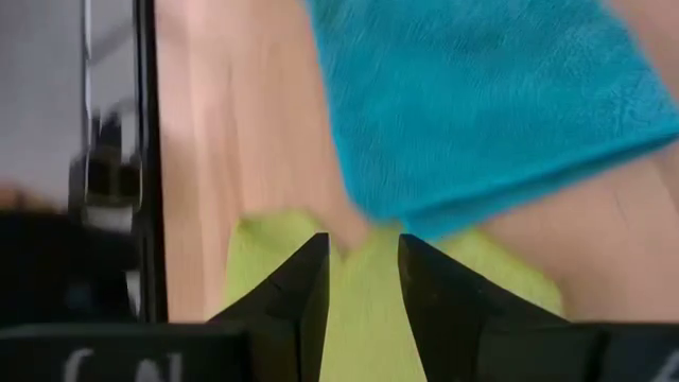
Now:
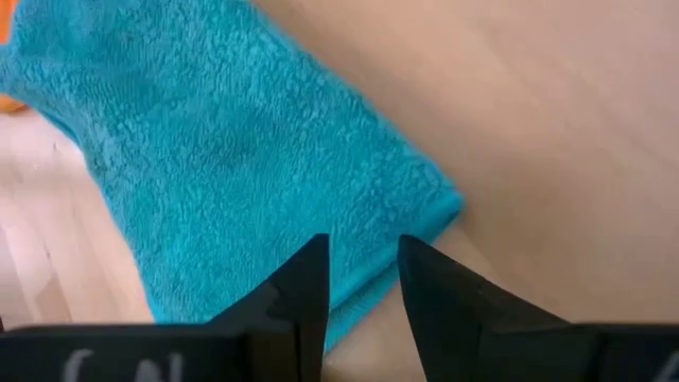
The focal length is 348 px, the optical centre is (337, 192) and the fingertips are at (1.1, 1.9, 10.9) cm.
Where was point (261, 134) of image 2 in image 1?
[512, 34]
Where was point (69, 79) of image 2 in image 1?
out of view
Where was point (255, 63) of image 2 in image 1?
out of view
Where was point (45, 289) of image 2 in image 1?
[218, 104]
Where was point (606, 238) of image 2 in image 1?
out of view
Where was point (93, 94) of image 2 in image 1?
out of view
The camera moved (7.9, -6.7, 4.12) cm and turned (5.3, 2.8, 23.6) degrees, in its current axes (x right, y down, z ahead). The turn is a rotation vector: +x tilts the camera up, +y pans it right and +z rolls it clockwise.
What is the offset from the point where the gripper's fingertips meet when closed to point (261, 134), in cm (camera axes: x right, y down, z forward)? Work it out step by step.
Match in image 1: (512, 34)
Lens distortion: small
With the camera's turn undone = (512, 34) rotated by (-5.3, -2.8, -23.6) degrees = (418, 24)
Parallax in x = 418 - 261 = 157 px
Pixels from centre = 418 - 337 = 81 px
Depth = (focal length · move right - pixels from centre · move ahead) / parallax = (348 · 7.9 - 81 · 4.12) / 157 = (2749.2 - 333.72) / 157 = 2415.48 / 157 = 15.4 cm
Right of the camera = (x - centre x) · depth / focal length = (261 - 337) · 15.4 / 348 = -3.4 cm
Down from the camera = (y - centre y) · depth / focal length = (134 - 192) · 15.4 / 348 = -2.6 cm
From the fingertips = (right, down, depth) - fingertips = (-3.4, -2.6, 15.4) - (1.1, 1.9, 10.9) = (-4.5, -4.5, 4.5) cm
Would closing now pinch that exact spot? no
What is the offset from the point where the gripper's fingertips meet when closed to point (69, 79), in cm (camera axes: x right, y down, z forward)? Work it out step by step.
Match in image 1: out of view, so can't triangulate
Depth ≈ 19.5 cm
Right of the camera ≈ -15.2 cm
Down from the camera ≈ -6.5 cm
From the fingertips = (right, down, depth) - fingertips = (-15.2, -6.5, 19.5) - (1.1, 1.9, 10.9) = (-16.3, -8.4, 8.6) cm
Would closing now pinch that exact spot? no
